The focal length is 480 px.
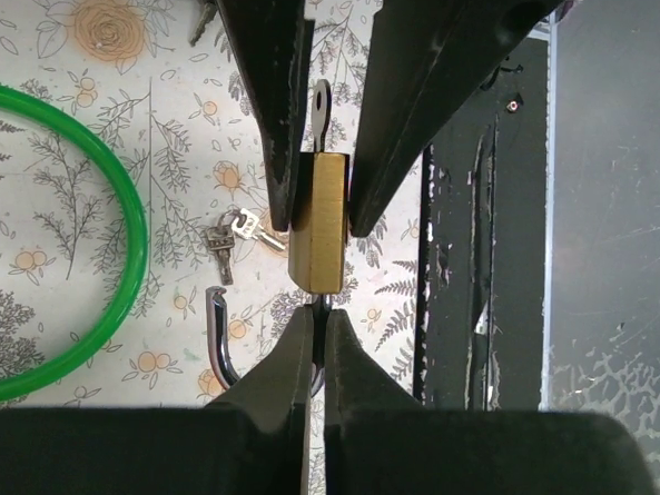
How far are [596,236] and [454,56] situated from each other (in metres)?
0.417

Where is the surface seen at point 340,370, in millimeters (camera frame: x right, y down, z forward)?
(2, 24, 92)

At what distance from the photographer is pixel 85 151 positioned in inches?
11.52

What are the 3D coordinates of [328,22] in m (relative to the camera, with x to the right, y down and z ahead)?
(-0.001, -0.169, 0.361)

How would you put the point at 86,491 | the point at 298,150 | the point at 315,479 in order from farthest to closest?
1. the point at 298,150
2. the point at 315,479
3. the point at 86,491

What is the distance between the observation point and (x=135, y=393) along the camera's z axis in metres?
0.301

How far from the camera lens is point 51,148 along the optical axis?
11.42 inches

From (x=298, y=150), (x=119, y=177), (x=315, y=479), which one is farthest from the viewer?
(x=119, y=177)

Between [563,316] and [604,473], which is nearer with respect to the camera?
[604,473]

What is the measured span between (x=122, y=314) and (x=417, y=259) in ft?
0.718

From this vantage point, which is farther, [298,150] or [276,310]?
[276,310]

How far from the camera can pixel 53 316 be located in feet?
0.940

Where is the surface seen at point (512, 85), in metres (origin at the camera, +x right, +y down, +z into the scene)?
(0.158, -0.140, 0.415)

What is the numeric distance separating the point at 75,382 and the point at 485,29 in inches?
11.73

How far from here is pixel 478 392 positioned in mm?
392

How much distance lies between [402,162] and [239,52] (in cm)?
4.8

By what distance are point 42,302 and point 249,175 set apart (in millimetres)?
152

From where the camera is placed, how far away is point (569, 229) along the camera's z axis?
1.425ft

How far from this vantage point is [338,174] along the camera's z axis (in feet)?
0.430

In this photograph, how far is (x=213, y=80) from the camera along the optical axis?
0.328m

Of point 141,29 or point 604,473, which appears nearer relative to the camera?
point 604,473

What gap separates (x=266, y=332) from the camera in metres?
0.333

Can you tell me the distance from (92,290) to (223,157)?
4.73 inches
